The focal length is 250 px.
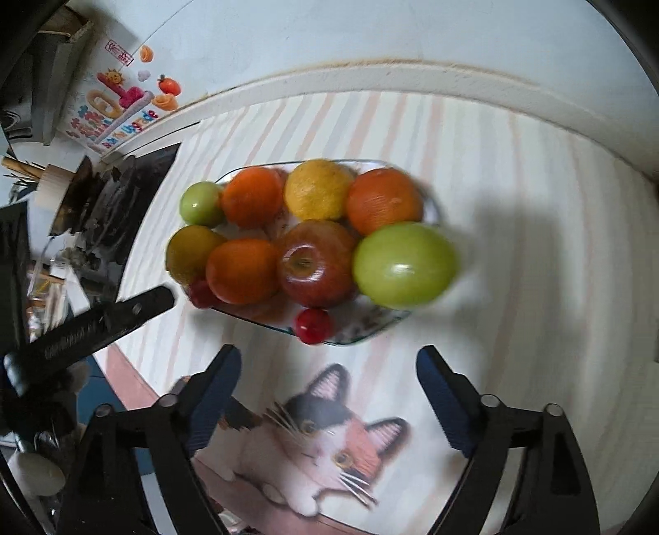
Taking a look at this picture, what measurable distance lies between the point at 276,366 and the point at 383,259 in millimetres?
144

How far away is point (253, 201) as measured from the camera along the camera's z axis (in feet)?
0.699

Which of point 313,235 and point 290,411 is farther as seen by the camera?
point 290,411

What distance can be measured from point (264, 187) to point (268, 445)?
24.0cm

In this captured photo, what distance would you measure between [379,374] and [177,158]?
497mm

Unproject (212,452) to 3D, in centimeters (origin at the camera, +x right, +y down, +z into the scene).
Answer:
(-12.9, 19.4, 21.6)

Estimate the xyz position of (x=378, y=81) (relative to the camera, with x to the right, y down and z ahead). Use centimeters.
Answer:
(6.5, -25.2, 24.7)

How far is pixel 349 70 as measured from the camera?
0.242 m

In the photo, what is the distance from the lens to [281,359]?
0.714 ft

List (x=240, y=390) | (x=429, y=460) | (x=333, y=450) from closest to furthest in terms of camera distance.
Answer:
(x=429, y=460)
(x=333, y=450)
(x=240, y=390)

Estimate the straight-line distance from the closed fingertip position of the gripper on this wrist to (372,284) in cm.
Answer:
4.2

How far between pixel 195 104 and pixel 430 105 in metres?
0.430

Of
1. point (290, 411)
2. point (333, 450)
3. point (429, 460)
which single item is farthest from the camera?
point (290, 411)

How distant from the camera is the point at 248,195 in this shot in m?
0.211

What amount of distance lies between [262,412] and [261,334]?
75mm

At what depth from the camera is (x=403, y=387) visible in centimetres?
17.8

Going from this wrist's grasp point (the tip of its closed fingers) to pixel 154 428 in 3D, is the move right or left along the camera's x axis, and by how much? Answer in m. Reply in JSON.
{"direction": "left", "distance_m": 0.053}

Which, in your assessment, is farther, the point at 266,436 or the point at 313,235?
the point at 266,436

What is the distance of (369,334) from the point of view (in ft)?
0.554

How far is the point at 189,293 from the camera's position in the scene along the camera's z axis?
0.210m

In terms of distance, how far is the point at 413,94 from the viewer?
244mm

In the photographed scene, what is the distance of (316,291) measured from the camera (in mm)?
161

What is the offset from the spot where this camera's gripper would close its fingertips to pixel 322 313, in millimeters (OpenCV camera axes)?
(-5, -14, 40)

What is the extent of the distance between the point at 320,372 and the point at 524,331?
17.2cm

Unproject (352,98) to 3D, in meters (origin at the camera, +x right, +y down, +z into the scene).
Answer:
(0.032, -0.238, 0.273)

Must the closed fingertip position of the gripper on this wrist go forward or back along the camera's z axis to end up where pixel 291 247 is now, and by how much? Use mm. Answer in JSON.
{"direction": "forward", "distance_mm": 35}
